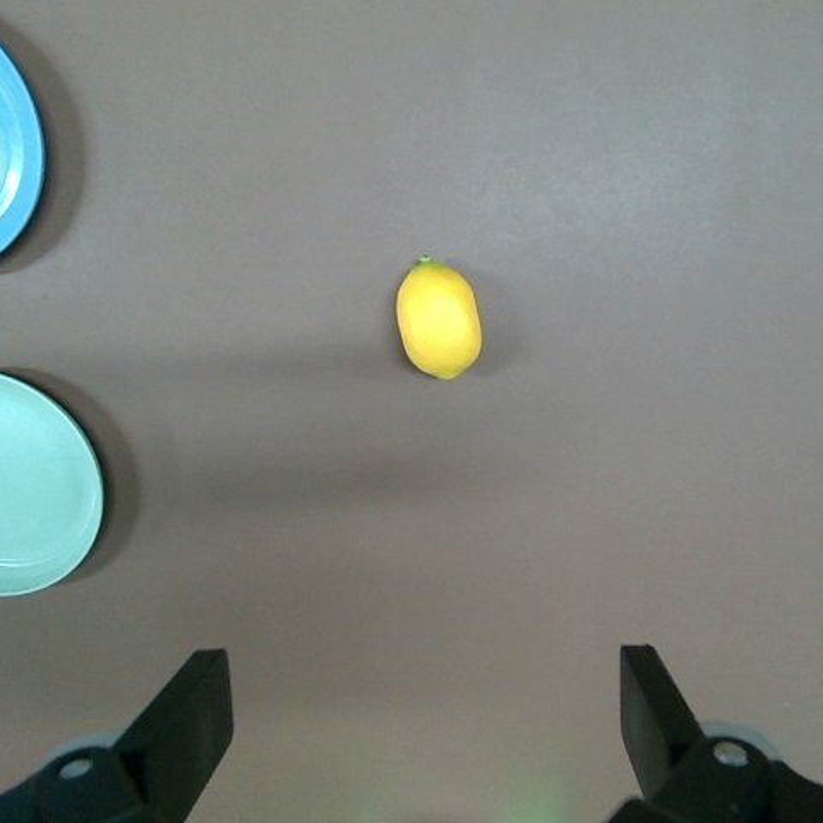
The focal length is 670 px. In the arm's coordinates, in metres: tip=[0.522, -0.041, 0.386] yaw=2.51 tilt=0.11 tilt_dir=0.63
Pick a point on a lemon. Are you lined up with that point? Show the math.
Lemon: at (438, 307)
Where the gripper would land: (468, 383)
Offset right in the picture ≈ -0.019 m
Offset up in the picture ≈ 0.064 m
Picture right, in the arm's axes = (cos(yaw), sin(yaw)) = (cos(2.51), sin(2.51)) = (-0.807, 0.590)
Picture up, in the arm's axes = (-sin(yaw), cos(yaw)) = (-0.590, -0.807)
Move = offset right × picture right + offset up × picture up = -0.019 × (-0.807, 0.590) + 0.064 × (-0.590, -0.807) = (-0.022, -0.063) m
Target = tip + move = (0.522, -0.041) + (-0.022, -0.063) = (0.500, -0.104) m
Length of the move = √((-0.022)² + (-0.063)²) = 0.067 m
Lined up (within 0.02 m)? 0.067 ≥ 0.02, so no
